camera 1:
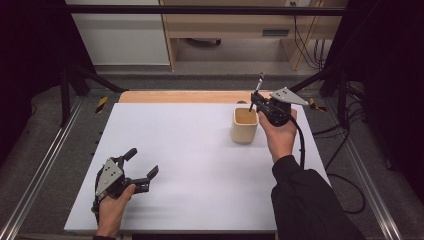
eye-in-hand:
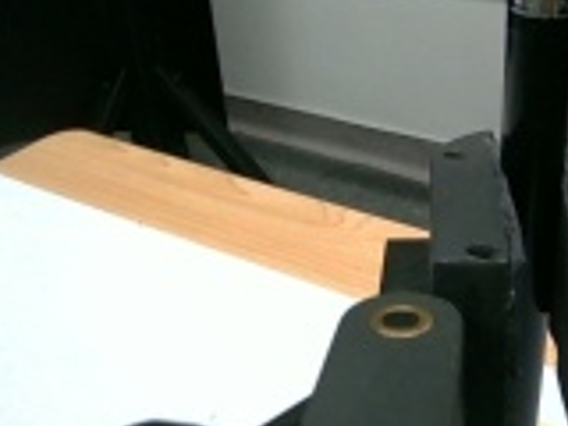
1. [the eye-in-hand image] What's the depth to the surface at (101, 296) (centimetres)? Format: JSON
{"estimate_cm": 46.7}
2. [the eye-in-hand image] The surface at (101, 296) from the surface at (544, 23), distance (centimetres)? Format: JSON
{"estimate_cm": 41.2}
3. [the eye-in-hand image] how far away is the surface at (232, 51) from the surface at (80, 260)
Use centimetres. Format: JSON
{"estimate_cm": 147.6}
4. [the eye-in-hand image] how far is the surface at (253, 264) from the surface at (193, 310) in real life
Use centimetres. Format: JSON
{"estimate_cm": 4.6}
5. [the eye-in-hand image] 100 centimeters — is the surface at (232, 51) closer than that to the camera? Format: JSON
{"estimate": false}
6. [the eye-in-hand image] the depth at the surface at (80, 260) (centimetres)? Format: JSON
{"estimate_cm": 50.0}
